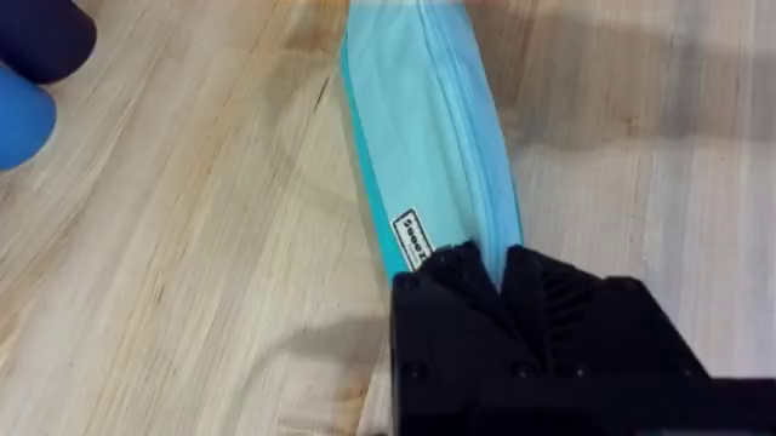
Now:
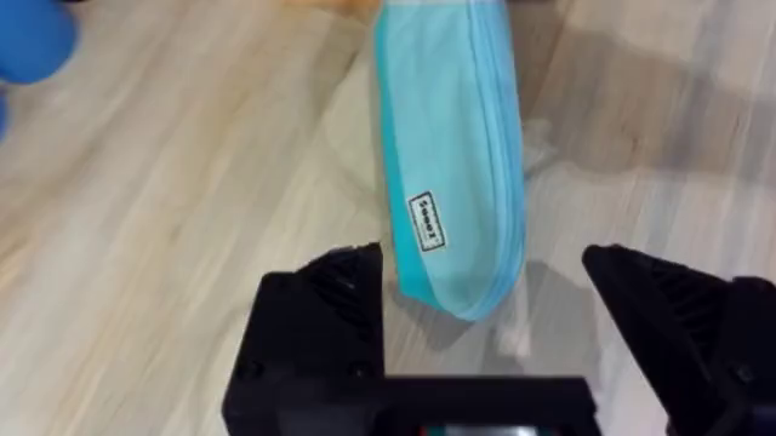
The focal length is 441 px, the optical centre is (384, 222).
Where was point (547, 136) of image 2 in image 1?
[534, 133]
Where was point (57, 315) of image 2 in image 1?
[49, 400]
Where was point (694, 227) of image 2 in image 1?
[714, 202]
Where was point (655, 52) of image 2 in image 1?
[633, 29]
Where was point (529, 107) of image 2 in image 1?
[510, 105]
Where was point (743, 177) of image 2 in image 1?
[757, 140]
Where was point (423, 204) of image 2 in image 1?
[408, 223]
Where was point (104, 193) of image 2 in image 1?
[88, 265]
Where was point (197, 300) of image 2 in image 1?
[189, 364]
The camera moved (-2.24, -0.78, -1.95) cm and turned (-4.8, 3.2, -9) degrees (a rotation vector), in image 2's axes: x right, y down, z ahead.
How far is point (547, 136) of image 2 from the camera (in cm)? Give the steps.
Same point in image 1: (534, 133)
Lens distortion: small
Corrected for the turn = (534, 133) rotated by (4.8, -3.2, 9) degrees = (524, 119)
Shift in x = 524 − 547 = -23 px
Pixels from centre = 524 − 384 = 140 px
Depth = (focal length × move right − pixels from centre × move ahead) ÷ shift = (441 × (-2.24) − 140 × (-1.95)) ÷ (-23) = (-987.84 − (-273)) ÷ (-23) = -714.84 ÷ (-23) = 31.1 cm
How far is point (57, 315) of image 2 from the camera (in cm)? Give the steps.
Same point in image 1: (49, 400)
Lens distortion: small
Corrected for the turn = (49, 400) rotated by (4.8, -3.2, 9) degrees = (-4, 309)
Shift in x = -4 − 57 = -61 px
Pixels from centre = -4 − 384 = -388 px
Depth = (focal length × move right − pixels from centre × move ahead) ÷ shift = (441 × (-2.24) − (-388) × (-1.95)) ÷ (-61) = (-987.84 − 756.6) ÷ (-61) = -1744.44 ÷ (-61) = 28.6 cm
